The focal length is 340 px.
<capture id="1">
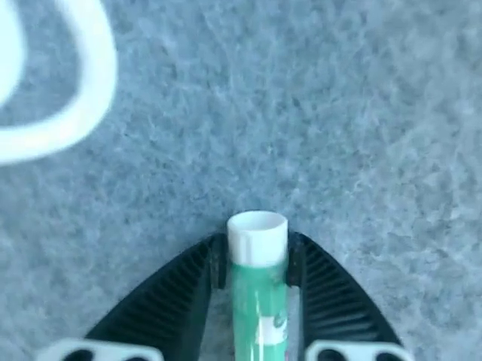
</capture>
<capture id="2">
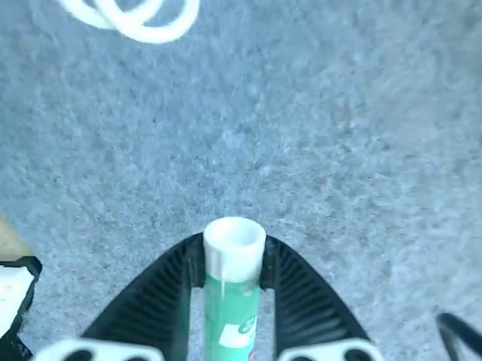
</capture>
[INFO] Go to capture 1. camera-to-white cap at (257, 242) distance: 10.5 centimetres.
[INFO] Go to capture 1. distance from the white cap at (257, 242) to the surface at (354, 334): 3.7 centimetres.
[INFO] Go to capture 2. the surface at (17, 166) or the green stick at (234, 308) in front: The green stick at (234, 308).
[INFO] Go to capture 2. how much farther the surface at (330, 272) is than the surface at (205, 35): 4.2 centimetres.
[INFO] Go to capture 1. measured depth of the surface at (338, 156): 11.9 centimetres.
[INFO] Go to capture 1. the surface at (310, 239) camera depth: 12.1 centimetres.
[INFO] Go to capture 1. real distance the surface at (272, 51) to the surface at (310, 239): 6.5 centimetres.
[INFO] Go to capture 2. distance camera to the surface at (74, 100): 19.7 centimetres.
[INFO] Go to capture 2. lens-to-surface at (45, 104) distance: 19.8 centimetres.
